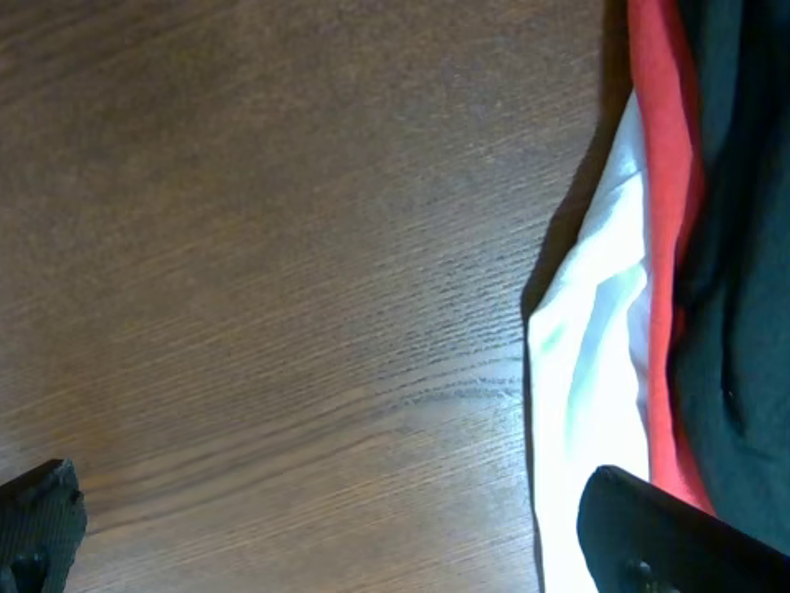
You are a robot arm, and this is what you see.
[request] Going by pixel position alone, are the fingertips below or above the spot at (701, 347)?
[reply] The fingertips appear below the spot at (701, 347) in the shot.
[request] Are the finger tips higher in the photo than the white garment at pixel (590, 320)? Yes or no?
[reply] No.
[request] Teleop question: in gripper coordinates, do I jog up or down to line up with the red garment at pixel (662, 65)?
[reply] Shift up.
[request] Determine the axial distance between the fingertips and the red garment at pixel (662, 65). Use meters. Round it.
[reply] Roughly 0.12m.
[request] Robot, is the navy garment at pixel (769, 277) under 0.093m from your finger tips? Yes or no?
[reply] No.
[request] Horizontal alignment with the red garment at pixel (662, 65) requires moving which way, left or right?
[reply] My answer: right.
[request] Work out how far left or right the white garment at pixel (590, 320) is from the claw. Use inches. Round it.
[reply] My estimate is 4in to the right.
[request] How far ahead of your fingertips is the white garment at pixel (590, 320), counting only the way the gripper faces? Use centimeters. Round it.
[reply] Roughly 12cm.
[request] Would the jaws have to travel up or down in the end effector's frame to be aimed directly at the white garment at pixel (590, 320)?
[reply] You'd move down.
